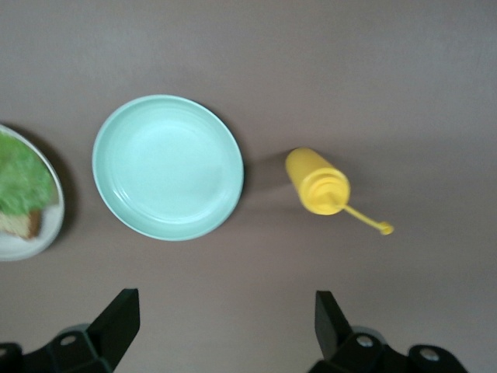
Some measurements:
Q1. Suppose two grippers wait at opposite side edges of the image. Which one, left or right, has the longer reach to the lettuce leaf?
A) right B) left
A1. A)

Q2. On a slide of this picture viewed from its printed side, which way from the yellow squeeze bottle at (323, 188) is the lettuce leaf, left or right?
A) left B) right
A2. A)

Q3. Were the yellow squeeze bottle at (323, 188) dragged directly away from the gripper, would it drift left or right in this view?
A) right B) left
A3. A)

